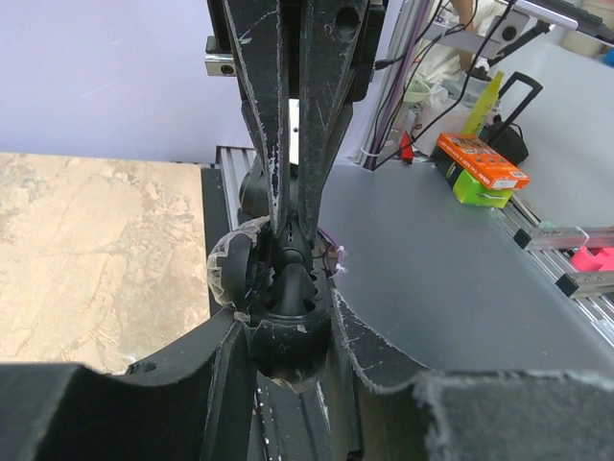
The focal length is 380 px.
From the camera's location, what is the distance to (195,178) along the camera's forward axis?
2.058ft

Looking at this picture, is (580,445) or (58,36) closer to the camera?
(580,445)

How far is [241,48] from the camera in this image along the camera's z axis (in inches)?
4.80

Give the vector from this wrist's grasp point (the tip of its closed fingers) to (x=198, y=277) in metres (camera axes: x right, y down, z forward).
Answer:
(-0.136, 0.030, 0.319)

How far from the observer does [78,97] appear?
58.3 cm

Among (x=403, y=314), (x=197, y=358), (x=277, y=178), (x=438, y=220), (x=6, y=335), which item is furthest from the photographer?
(x=438, y=220)

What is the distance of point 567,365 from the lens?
0.485 metres

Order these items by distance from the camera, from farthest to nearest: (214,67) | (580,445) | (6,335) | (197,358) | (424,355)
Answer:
(424,355), (6,335), (214,67), (197,358), (580,445)

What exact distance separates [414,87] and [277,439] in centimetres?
67.2

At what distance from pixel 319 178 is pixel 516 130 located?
106.94 inches

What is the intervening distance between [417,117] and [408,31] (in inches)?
9.66

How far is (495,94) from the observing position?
81.8 centimetres

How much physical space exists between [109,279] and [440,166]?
0.686 metres

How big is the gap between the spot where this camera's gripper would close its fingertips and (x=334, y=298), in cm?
2.9

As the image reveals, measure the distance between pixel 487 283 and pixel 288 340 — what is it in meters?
0.552

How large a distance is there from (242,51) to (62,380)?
11.6 centimetres

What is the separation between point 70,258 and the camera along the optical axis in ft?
1.450

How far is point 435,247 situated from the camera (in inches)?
24.27

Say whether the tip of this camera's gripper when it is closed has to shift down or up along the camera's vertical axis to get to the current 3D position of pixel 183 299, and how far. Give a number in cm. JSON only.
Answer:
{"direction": "down", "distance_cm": 5.2}

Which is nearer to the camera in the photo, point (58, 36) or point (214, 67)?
point (214, 67)

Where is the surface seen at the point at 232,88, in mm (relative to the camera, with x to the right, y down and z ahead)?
(-138, -248, 640)

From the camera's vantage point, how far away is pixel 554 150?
226.2cm

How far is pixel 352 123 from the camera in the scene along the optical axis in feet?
2.419

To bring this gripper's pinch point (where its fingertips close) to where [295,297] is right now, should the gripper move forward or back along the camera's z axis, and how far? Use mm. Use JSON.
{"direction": "back", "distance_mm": 35}

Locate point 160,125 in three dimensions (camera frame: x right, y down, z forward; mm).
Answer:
(-265, -188, 646)

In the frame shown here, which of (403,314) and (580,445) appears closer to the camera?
(580,445)

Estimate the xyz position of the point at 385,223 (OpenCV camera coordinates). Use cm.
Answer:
(12.2, -1.7, 63.6)
